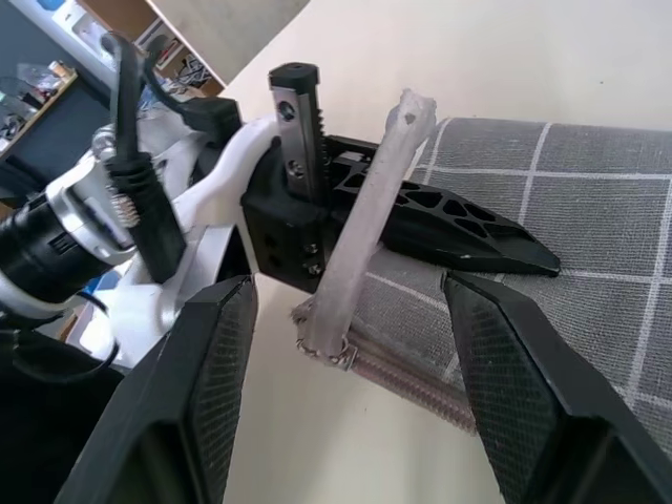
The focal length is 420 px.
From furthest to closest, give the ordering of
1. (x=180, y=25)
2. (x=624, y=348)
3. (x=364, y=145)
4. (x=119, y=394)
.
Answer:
(x=180, y=25)
(x=364, y=145)
(x=624, y=348)
(x=119, y=394)

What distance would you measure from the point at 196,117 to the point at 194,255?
0.073 metres

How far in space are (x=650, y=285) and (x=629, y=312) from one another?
11mm

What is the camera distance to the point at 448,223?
134 mm

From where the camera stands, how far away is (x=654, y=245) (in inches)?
4.90

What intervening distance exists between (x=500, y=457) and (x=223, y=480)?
4.9 centimetres

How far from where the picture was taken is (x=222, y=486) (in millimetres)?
71

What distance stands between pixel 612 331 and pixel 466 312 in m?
0.058

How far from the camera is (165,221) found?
109 mm

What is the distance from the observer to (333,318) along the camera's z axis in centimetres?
12.0

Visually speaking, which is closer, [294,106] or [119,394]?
[119,394]

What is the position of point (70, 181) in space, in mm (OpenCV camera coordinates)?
(-131, -34, 208)

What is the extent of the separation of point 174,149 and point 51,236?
0.090 metres

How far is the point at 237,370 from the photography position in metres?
0.081

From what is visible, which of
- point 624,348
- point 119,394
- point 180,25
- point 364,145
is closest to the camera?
point 119,394

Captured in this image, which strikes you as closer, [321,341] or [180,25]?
[321,341]

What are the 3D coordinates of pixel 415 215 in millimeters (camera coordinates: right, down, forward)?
(29, -11, 141)

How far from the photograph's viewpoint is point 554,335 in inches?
2.73

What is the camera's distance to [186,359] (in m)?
0.063

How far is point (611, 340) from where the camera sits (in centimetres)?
11.6

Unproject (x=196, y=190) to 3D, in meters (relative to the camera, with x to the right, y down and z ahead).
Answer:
(-0.044, -0.019, 0.137)

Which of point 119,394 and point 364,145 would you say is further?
point 364,145

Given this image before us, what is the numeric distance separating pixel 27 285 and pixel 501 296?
0.779 ft
